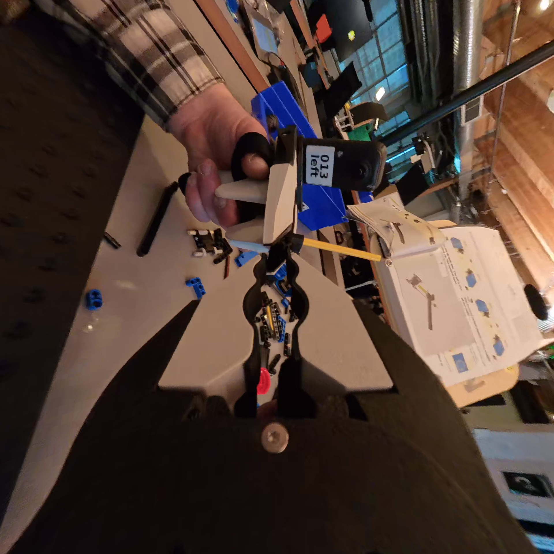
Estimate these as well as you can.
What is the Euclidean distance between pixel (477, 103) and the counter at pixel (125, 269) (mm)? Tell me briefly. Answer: The vector from pixel (477, 103) to the counter at pixel (125, 269) has a length of 6626 millimeters.
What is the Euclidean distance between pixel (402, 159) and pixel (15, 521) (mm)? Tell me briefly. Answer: The vector from pixel (402, 159) to pixel (15, 521) has a length of 6151 millimeters.
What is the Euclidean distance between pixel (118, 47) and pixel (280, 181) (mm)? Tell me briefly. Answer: The vector from pixel (118, 47) to pixel (280, 181) has a length of 190 millimeters.
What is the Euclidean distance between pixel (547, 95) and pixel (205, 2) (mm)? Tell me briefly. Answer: The vector from pixel (547, 95) to pixel (205, 2) has a length of 5350 millimeters.
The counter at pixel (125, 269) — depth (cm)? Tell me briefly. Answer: The camera sees the counter at pixel (125, 269) at a depth of 21.1 centimeters.
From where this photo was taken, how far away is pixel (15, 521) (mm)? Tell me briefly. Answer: Measured from the camera, pixel (15, 521) is 124 millimeters away.
